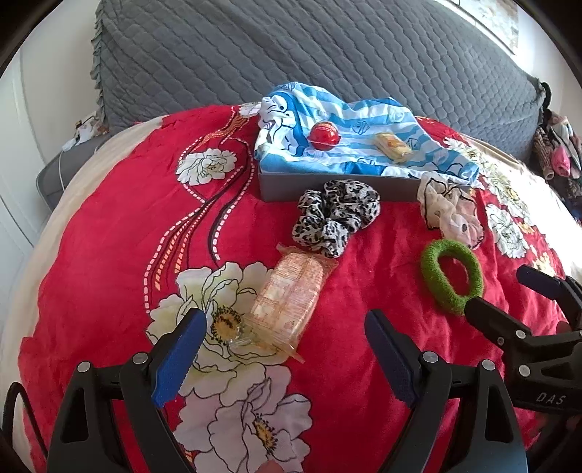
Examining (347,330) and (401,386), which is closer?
(401,386)

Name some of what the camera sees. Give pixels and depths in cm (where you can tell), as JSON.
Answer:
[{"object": "clear snack packet", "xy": [287, 302]}, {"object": "grey tray", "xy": [396, 189], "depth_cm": 24.5}]

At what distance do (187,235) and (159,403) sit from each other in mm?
178

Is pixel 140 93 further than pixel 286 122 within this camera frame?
Yes

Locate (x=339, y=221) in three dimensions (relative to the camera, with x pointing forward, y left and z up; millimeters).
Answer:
(210, -49, 26)

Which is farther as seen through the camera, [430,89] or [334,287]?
[430,89]

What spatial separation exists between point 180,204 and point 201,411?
0.21 meters

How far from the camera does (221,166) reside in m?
0.29

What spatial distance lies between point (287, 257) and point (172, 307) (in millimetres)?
104

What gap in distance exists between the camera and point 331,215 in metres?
0.21

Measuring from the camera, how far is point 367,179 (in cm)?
23.5

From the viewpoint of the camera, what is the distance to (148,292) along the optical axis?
0.541 ft

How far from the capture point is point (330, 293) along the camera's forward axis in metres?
0.18

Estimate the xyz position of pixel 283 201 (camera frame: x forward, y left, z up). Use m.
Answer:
(0.256, 0.004, 0.056)

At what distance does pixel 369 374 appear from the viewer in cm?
13.8

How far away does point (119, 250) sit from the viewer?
0.19 metres

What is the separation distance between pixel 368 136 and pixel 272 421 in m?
0.45

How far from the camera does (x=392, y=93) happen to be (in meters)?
0.53
